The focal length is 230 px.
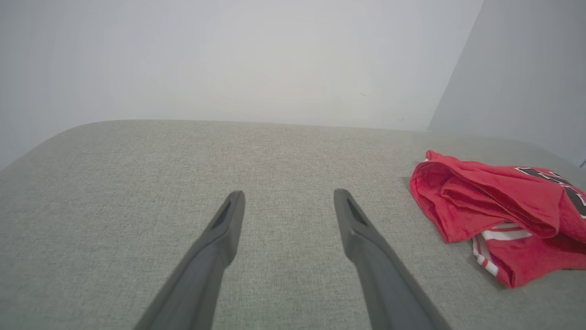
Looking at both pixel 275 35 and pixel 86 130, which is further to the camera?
pixel 275 35

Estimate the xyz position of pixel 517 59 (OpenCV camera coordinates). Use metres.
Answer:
(0.637, -0.269, 0.598)

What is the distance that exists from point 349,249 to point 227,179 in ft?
0.712

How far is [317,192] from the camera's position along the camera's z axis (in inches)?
10.30

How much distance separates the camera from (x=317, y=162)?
1.025 feet

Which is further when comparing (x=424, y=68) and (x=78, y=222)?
(x=424, y=68)

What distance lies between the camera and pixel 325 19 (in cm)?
54.0

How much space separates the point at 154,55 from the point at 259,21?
268mm

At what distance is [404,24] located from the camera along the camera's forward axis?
562 mm

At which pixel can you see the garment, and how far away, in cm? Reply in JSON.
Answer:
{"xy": [500, 219], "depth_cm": 20.9}

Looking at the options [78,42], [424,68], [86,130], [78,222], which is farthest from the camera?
[424,68]

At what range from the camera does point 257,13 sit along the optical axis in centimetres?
51.6

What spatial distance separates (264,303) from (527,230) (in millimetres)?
250

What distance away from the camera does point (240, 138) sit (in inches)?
14.36

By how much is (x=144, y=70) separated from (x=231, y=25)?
24.6cm

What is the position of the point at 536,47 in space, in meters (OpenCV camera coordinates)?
(0.681, -0.300, 0.580)

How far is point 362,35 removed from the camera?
1.865ft

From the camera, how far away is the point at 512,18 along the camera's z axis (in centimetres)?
54.1
